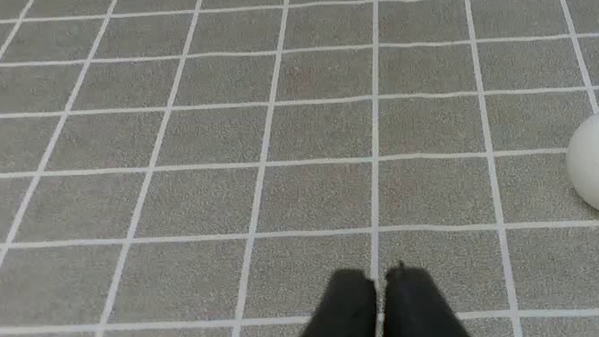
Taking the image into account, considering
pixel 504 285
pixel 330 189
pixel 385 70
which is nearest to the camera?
pixel 504 285

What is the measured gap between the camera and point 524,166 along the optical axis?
0.325 meters

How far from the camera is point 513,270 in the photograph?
289 mm

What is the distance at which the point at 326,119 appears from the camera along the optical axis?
35.6 cm

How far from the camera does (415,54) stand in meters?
0.384

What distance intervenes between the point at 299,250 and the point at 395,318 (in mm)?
206

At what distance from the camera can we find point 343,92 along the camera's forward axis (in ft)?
1.208

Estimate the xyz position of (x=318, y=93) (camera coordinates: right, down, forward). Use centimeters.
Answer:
(0.9, -3.5, 37.0)

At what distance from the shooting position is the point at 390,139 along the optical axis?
34.3 centimetres

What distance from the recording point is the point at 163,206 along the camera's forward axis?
0.328 m

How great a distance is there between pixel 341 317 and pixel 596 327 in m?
0.199

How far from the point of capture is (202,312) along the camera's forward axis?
0.950 ft

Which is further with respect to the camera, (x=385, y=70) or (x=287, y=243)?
(x=385, y=70)

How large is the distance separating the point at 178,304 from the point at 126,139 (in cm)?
9.5

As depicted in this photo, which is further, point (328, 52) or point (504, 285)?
point (328, 52)

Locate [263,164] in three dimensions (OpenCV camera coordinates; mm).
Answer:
(-15, -2, 340)

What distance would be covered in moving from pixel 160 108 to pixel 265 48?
0.202 ft

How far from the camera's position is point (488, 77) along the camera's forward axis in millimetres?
367

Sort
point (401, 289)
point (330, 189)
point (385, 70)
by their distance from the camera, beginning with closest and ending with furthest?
point (401, 289), point (330, 189), point (385, 70)

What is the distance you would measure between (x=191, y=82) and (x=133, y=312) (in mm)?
129

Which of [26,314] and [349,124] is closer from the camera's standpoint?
[26,314]

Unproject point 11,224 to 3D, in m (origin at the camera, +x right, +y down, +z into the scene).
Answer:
(-0.112, 0.022, 0.329)

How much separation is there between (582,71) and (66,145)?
23.4 centimetres
